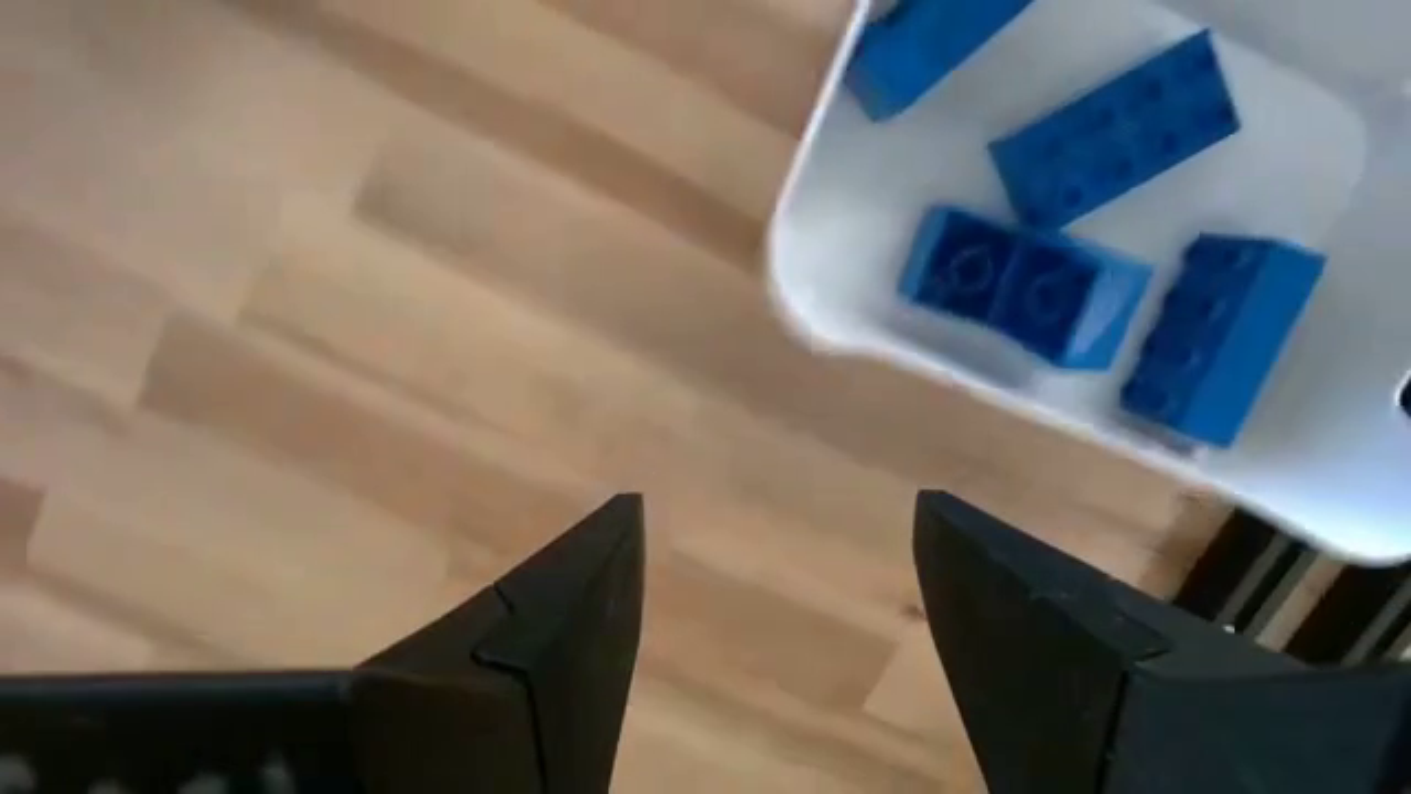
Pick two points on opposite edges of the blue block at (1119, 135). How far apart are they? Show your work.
Actual span ~ 3.2 cm
Opposite edges: (1095, 90), (1144, 182)
Span in pixels = sqrt((1144 - 1095)**2 + (182 - 90)**2) = 104 px
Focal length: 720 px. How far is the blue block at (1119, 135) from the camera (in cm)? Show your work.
Depth = focal length * actual span / span in pixels = 720 * 3.2 / 104 = 22.2 cm
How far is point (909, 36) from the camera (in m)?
0.190
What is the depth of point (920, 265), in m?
0.224
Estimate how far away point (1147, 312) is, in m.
0.251
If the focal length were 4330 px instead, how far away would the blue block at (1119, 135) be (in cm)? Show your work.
Depth = focal length * actual span / span in pixels = 4330 * 3.2 / 104 = 133.2 cm
